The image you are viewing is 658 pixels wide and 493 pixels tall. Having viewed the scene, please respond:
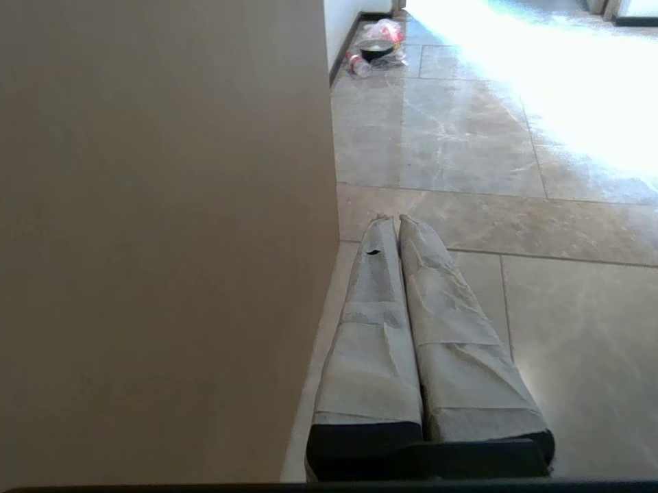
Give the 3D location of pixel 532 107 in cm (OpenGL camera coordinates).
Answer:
(76.9, 52.3, -164.7)

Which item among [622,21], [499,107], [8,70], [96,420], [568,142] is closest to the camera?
[8,70]

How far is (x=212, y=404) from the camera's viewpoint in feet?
1.490

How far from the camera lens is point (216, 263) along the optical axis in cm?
44.1

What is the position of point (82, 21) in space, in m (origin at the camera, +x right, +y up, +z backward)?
(-0.134, 0.123, -0.254)

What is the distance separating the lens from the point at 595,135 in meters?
1.477

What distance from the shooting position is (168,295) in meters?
0.359

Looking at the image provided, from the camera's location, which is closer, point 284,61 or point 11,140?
point 11,140

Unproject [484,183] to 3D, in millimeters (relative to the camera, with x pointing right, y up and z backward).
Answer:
(461, 185, -1300)

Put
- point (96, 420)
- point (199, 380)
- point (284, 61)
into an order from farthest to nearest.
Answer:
1. point (284, 61)
2. point (199, 380)
3. point (96, 420)

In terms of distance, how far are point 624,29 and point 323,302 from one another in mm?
2351

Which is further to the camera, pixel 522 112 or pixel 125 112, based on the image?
pixel 522 112

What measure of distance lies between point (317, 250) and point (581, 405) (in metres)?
0.570

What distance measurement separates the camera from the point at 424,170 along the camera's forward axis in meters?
1.374

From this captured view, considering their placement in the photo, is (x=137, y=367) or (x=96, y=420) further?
(x=137, y=367)

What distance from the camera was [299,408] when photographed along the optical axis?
2.668ft

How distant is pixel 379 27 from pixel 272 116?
1781 mm

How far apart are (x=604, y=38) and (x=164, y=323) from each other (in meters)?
2.582

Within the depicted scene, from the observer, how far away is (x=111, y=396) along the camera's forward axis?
0.299 metres

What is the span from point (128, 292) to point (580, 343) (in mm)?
876

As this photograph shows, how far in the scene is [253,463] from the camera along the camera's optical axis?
585 mm

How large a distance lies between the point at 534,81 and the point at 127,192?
1.914 metres

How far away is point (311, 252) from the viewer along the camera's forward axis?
841 millimetres
